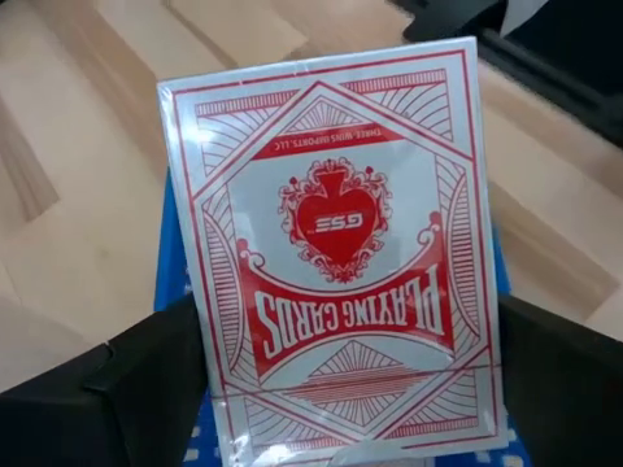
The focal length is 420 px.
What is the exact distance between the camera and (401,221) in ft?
0.294

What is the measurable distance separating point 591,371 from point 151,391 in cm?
7.2

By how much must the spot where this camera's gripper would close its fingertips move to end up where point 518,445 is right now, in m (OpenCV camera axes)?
(0.049, 0.042, 0.011)

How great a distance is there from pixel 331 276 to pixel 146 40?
27.0 centimetres

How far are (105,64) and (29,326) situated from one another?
0.178m

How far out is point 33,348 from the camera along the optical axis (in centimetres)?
20.7

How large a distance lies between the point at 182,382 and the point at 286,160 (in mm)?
49

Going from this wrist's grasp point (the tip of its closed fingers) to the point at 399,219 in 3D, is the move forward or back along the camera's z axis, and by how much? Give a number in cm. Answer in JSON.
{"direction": "back", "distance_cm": 2.0}

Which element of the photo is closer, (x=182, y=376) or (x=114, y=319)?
(x=182, y=376)

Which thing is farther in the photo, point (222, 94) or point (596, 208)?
point (596, 208)

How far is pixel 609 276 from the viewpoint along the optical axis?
174 millimetres

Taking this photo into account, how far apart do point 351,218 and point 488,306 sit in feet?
0.118

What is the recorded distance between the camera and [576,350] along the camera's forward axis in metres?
0.071

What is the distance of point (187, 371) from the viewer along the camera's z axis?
0.083m

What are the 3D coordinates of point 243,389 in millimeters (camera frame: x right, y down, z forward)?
(-15, 35, 94)

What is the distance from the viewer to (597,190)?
0.623 feet

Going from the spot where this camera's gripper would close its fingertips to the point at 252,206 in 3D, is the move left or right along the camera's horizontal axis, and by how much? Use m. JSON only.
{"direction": "left", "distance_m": 0.023}

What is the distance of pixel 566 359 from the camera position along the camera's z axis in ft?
0.239

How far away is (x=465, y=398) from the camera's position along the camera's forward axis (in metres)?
0.094

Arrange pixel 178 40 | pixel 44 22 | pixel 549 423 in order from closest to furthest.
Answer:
pixel 549 423 → pixel 178 40 → pixel 44 22

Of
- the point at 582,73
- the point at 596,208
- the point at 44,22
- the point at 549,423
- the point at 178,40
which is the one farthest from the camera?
the point at 44,22

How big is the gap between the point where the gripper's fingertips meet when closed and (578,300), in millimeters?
118

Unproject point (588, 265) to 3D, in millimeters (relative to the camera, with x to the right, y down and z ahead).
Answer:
(118, 14, 177)

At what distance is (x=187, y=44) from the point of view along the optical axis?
279mm

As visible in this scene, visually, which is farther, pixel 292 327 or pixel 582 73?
pixel 582 73

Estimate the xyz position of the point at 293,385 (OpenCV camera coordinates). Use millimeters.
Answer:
(-4, 34, 94)
